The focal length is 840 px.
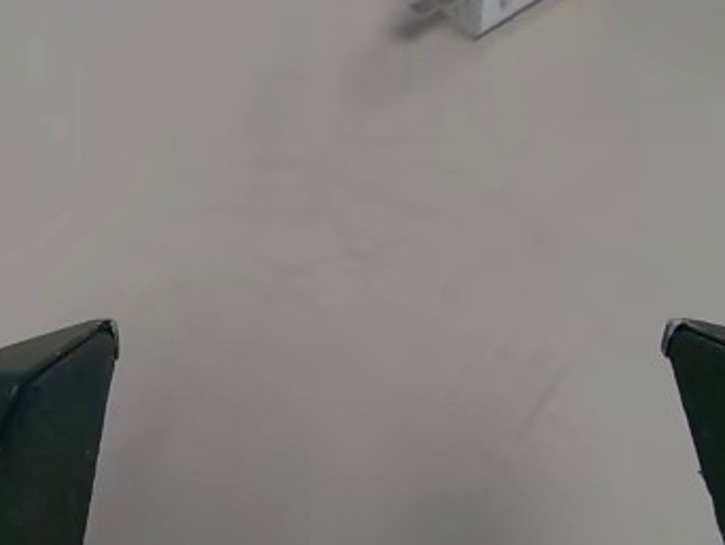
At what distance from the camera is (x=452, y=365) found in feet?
0.588

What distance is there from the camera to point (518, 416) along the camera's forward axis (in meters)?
0.165

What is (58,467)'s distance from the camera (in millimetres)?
78

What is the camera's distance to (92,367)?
9.2cm

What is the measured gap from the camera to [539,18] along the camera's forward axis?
0.239 metres

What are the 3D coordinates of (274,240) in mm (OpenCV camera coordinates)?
(-22, -8, 208)

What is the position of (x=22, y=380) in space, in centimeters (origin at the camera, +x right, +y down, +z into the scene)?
(-3.1, 1.0, 7.4)

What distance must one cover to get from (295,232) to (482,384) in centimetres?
6.3

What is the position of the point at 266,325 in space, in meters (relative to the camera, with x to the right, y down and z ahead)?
(-0.022, 0.012, 0.192)

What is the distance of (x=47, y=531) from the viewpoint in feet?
0.244

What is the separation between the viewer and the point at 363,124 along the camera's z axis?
0.226 metres

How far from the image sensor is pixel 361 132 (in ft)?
0.735

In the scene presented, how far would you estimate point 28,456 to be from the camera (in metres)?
0.071
